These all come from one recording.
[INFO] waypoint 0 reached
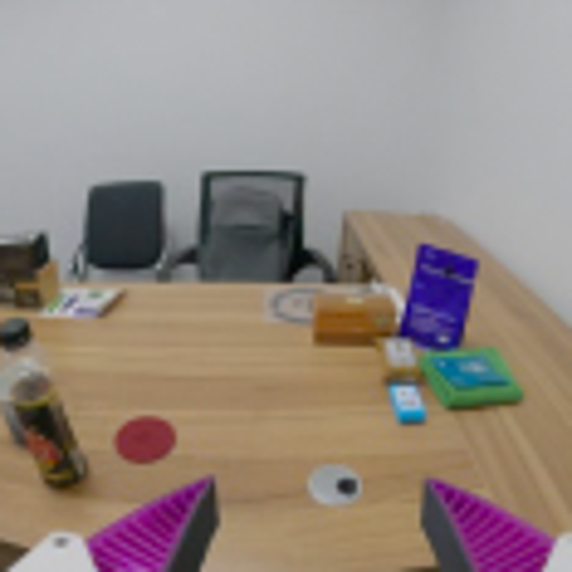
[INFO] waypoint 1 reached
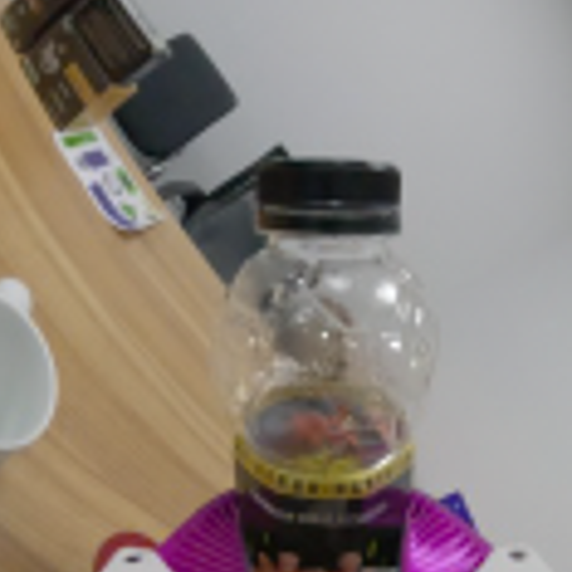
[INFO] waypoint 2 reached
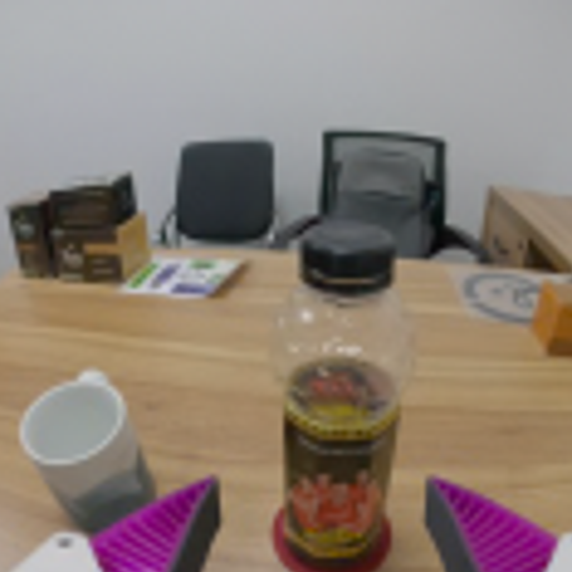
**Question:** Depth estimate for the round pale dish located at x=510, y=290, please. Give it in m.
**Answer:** 0.63 m

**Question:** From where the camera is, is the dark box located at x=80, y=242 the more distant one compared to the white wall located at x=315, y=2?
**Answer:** no

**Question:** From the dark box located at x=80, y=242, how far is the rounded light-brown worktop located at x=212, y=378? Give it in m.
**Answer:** 0.37 m

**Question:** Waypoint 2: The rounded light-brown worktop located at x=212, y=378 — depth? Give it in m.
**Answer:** 0.45 m

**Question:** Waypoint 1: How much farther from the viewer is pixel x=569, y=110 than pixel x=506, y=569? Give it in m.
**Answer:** 1.45 m

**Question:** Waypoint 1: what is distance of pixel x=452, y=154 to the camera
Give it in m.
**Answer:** 1.65 m

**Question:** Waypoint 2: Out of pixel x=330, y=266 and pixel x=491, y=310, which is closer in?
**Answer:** pixel x=330, y=266

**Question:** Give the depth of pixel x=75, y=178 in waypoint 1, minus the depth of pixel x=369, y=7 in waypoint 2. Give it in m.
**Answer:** -0.93 m

